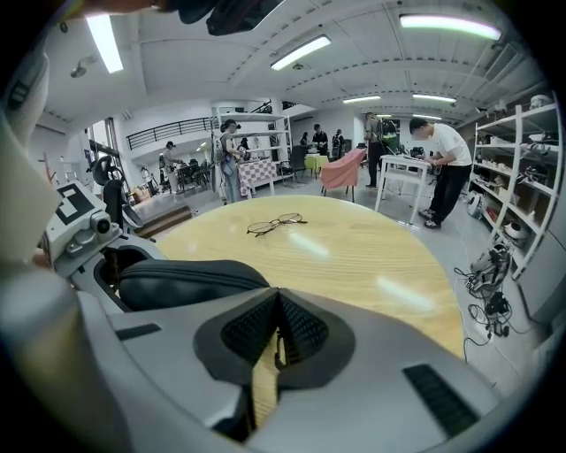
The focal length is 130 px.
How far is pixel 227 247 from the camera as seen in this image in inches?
9.82

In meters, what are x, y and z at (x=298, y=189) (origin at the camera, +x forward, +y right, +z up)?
(3.067, 0.366, 0.797)

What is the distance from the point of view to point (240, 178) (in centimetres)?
196.8

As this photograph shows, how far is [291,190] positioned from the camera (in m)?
3.062

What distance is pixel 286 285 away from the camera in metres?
0.167

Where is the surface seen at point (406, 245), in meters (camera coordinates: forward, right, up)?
(0.192, 0.227, -0.040)

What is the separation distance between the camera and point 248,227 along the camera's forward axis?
0.303 m

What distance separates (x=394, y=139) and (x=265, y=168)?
2.385 metres

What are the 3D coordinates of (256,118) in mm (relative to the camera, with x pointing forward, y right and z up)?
(2771, -663, 2615)

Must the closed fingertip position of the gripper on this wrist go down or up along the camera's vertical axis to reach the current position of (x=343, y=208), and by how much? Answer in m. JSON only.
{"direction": "up", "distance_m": 0.094}

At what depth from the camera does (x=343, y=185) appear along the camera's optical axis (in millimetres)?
1932

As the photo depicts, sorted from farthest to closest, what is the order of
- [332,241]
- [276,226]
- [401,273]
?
[276,226]
[332,241]
[401,273]

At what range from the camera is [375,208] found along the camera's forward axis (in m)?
1.661

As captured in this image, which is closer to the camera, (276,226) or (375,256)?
(375,256)

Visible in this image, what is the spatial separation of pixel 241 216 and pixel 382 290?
343 millimetres

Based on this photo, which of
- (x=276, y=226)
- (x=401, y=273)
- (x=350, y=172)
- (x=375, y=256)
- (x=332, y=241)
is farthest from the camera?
(x=350, y=172)

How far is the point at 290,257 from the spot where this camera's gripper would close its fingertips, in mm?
106

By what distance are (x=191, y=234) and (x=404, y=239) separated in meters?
0.479

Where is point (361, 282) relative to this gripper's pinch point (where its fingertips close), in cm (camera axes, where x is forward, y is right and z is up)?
(4.7, 11.1, -2.5)

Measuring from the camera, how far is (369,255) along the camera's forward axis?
0.629 ft

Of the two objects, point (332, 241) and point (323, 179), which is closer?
point (332, 241)

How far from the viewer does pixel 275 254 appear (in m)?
0.222

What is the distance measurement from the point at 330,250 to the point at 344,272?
0.049 m

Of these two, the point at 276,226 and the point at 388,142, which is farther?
the point at 388,142

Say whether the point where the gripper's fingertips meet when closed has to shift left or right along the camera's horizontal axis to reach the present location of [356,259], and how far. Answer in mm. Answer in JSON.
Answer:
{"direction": "right", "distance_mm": 122}

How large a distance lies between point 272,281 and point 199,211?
2.968 m

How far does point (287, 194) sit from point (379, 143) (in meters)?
2.129
